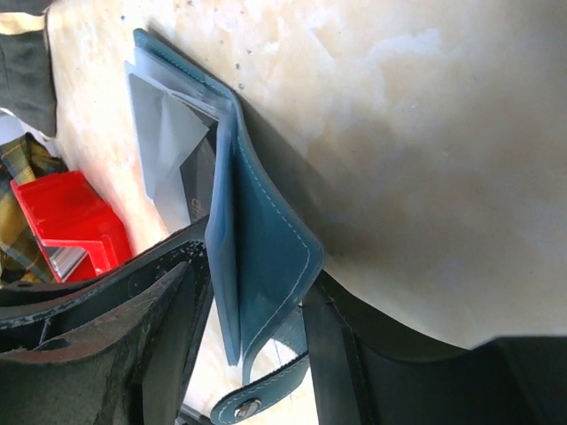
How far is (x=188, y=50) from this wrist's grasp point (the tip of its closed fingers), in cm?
10.1

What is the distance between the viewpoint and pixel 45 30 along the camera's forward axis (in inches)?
13.14

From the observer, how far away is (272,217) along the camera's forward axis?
13.6 centimetres

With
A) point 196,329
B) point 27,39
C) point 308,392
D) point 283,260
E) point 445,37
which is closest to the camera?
point 445,37

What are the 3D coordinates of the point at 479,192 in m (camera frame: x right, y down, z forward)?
(0.048, -0.005, 0.096)

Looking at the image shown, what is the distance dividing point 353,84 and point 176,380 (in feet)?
0.33

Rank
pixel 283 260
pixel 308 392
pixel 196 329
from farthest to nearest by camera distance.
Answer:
pixel 308 392, pixel 196 329, pixel 283 260

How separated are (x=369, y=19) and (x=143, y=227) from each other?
0.983 feet

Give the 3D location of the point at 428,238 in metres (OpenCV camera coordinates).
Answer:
(0.041, 0.008, 0.113)

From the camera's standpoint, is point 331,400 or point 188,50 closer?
point 331,400

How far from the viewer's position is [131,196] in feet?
1.10

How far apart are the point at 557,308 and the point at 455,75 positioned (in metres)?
0.06

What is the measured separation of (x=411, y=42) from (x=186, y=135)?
0.383ft

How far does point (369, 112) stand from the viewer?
11.1 cm

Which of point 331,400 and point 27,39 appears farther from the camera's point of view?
point 27,39

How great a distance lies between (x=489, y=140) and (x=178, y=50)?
5.59 inches

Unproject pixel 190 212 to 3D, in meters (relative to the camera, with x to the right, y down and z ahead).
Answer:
(-0.052, 0.000, 0.210)

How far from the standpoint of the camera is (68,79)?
348 millimetres

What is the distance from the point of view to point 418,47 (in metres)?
0.09

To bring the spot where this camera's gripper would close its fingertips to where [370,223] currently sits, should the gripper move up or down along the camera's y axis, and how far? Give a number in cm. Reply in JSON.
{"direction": "up", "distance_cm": 1.8}

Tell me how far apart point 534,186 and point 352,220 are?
0.06 m

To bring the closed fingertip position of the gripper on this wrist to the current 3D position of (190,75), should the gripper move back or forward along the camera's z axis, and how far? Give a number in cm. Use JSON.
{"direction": "forward", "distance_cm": 2.3}

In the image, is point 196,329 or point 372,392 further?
point 196,329

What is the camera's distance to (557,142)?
0.08 m

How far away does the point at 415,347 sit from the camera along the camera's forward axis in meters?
0.07

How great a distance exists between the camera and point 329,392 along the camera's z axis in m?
0.10

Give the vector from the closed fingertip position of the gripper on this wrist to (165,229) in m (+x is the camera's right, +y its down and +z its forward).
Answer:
(-0.081, -0.008, 0.152)
